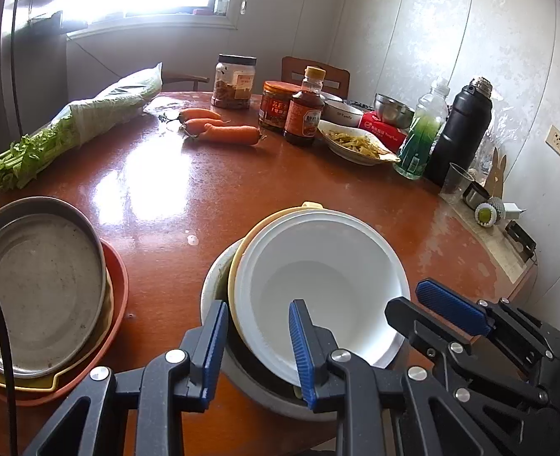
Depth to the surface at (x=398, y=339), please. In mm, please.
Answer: 133 millimeters or so.
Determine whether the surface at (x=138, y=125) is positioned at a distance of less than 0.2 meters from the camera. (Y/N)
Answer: N.
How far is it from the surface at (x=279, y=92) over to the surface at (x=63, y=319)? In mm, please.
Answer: 493 millimeters or so.
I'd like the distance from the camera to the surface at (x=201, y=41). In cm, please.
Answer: It's 105.0 centimeters away.
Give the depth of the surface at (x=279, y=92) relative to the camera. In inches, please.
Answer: Close to 17.9 inches.
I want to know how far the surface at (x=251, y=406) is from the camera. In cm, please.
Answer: Roughly 13.7 centimeters.
